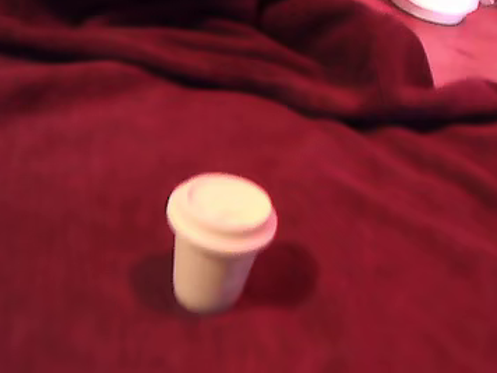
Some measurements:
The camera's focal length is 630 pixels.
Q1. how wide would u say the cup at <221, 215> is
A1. 31mm

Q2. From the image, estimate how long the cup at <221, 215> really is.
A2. 46mm

